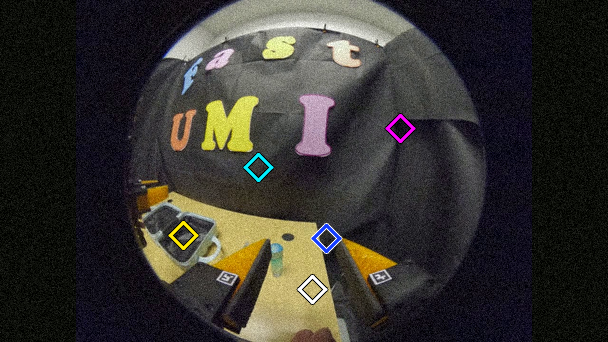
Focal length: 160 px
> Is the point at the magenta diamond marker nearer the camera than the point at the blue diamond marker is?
Yes
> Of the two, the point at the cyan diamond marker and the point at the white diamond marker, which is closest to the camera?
The point at the white diamond marker
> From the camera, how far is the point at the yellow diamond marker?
Approximately 0.47m
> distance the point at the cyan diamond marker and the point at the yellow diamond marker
Approximately 0.50m
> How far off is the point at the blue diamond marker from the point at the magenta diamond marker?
Approximately 0.81m
